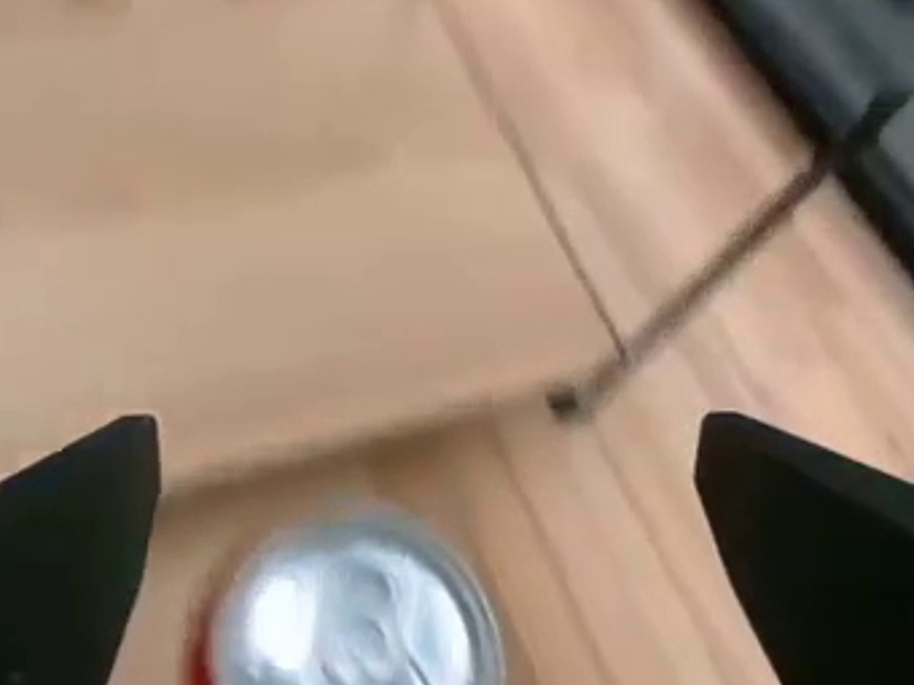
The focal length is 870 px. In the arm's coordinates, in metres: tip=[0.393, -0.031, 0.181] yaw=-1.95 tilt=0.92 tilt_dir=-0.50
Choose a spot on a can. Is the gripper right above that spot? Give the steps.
Can: pixel (350, 646)
Where the gripper would land: (357, 583)
Gap right in the picture ≈ -0.002 m
Gap up in the picture ≈ -0.012 m
Picture right, in the arm's axes = (cos(yaw), sin(yaw)) = (cos(-1.95), sin(-1.95)) = (-0.370, -0.929)
Picture up, in the arm's axes = (-sin(yaw), cos(yaw)) = (0.929, -0.370)
Move = gap right × picture right + gap up × picture up = -0.002 × (-0.370, -0.929) + (-0.012) × (0.929, -0.370) = (-0.010, 0.006) m
Goal = tip + move = (0.393, -0.031) + (-0.010, 0.006) = (0.383, -0.025) m
Distance to move = √((-0.010)² + 0.006²) = 0.012 m
Lined up (within 0.02 m)? 0.012 < 0.02, so yes
